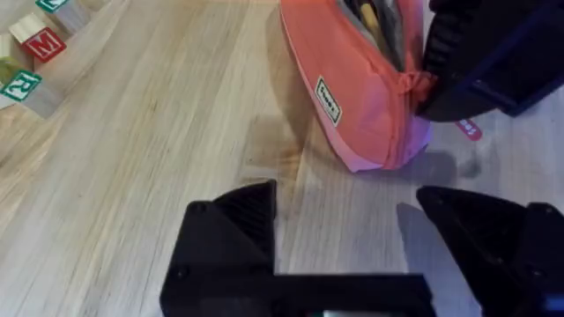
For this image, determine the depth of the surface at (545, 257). About 13.6 cm.
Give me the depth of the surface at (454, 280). That's 23.1 cm.
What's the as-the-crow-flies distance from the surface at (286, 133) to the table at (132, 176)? Straight line: 14.0 cm.
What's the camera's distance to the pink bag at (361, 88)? 19.6 cm from the camera.
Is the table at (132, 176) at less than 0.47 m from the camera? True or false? True.
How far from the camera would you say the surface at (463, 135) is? Roughly 27.0 cm from the viewpoint.
